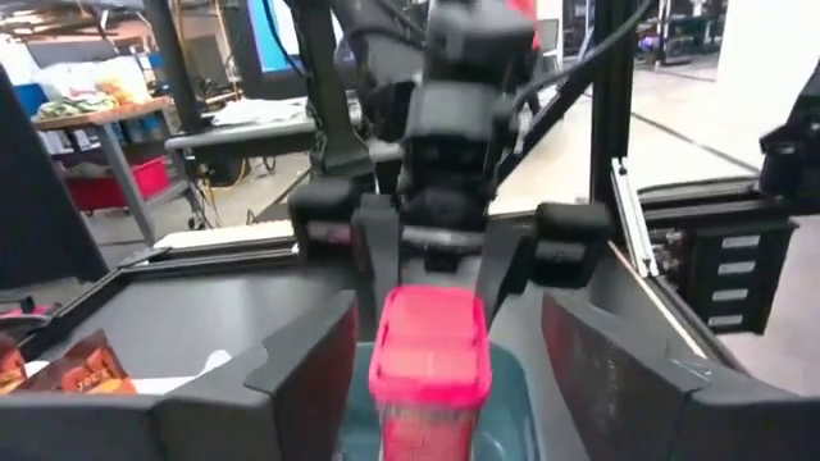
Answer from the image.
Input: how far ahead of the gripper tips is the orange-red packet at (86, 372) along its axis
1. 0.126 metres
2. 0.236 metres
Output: 1.
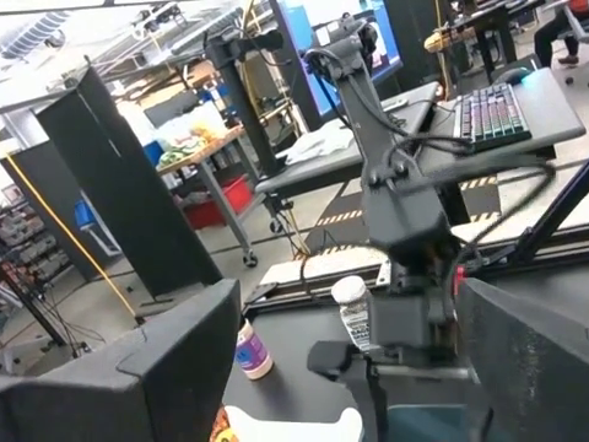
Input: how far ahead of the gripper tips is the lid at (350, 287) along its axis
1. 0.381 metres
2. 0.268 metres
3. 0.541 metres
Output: 1.
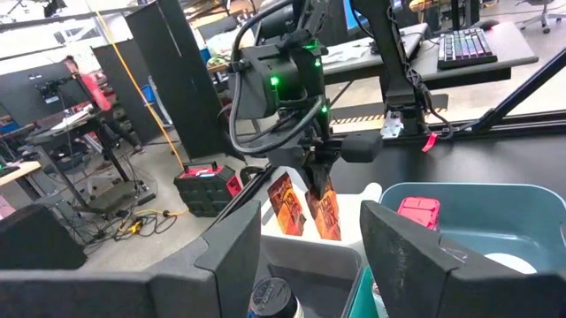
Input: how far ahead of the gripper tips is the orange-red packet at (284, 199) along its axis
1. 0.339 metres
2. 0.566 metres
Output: 1.
